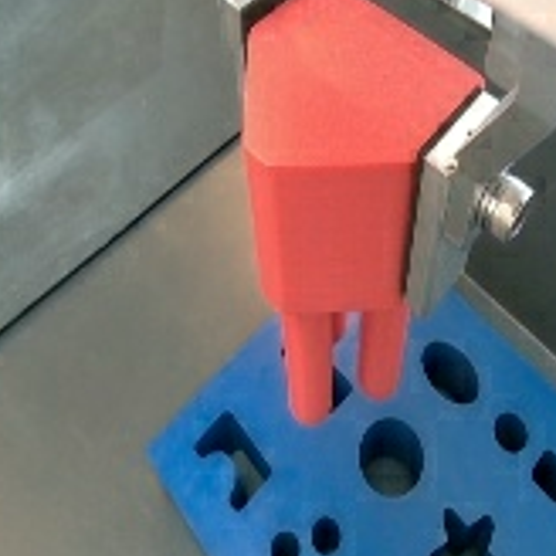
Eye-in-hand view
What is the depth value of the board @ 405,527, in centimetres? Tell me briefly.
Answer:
Roughly 32.2 centimetres.
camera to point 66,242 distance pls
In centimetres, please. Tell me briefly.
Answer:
Close to 51.4 centimetres.
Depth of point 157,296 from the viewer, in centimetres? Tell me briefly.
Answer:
Looks like 49.4 centimetres.
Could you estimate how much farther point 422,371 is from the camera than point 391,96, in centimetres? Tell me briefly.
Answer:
About 25.5 centimetres further away.
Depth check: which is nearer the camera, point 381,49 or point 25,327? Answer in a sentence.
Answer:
Point 381,49 is the nearer one.
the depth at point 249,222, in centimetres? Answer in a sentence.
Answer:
Its depth is about 52.6 centimetres.
